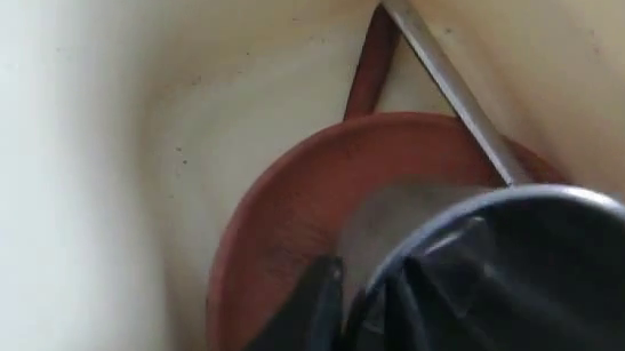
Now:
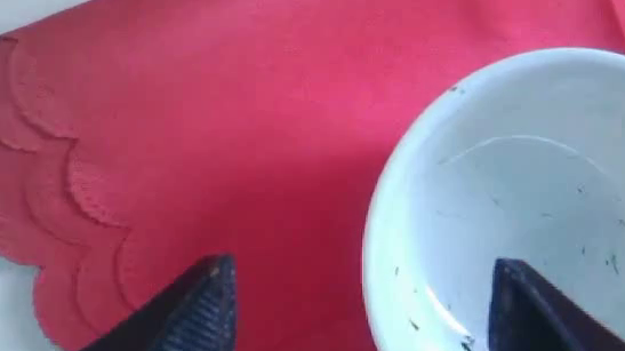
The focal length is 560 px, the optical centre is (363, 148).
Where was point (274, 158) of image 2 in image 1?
out of view
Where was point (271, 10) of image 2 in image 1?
out of view
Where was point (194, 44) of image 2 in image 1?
out of view
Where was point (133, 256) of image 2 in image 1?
out of view
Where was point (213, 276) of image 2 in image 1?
on the gripper
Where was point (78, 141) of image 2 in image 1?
out of view
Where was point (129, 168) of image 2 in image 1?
out of view
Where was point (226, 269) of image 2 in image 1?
on the gripper
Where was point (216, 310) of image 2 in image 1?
on the gripper
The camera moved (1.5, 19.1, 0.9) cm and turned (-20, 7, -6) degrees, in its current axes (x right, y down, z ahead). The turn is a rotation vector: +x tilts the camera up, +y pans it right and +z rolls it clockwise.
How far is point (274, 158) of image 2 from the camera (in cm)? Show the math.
Match in image 1: out of view, so can't triangulate
Depth by eye ≈ 20.7 cm
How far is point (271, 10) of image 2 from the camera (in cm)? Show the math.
Match in image 1: out of view, so can't triangulate
Depth by eye ≈ 20.3 cm
